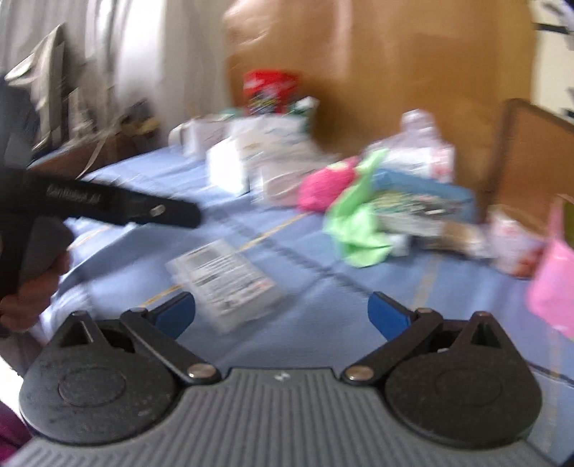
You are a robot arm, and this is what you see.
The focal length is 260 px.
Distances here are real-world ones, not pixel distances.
Query: distance the spot at (299, 262) and the spot at (66, 208)
A rough figure will do.
Result: 7 in
Query: Let me know the depth of the spot at (66, 208). A rough figure will do.
Result: 4 in
Query: The spot at (441, 258) closer than 20 in to the lens? (Y/N)
Result: Y
